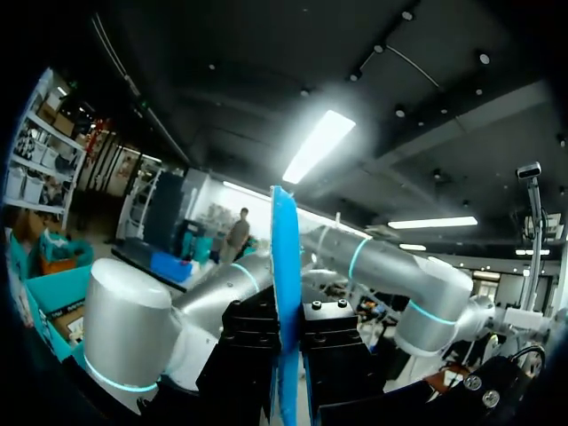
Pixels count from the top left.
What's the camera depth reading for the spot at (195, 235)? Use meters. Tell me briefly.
From the lens, the spot at (195, 235) is about 1.78 m away.
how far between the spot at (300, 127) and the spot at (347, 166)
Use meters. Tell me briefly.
Taking depth into account, the spot at (300, 127) and the spot at (347, 166) are 1.09 m apart.
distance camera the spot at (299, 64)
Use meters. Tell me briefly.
The camera is separated from the spot at (299, 64) by 1.66 m.
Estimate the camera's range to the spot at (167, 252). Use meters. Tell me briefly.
The camera sees the spot at (167, 252) at a depth of 1.43 m.
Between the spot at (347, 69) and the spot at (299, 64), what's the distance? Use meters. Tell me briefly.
The distance of the spot at (347, 69) from the spot at (299, 64) is about 0.57 m.
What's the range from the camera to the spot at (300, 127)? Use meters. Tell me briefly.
Measured from the camera, the spot at (300, 127) is 2.78 m away.
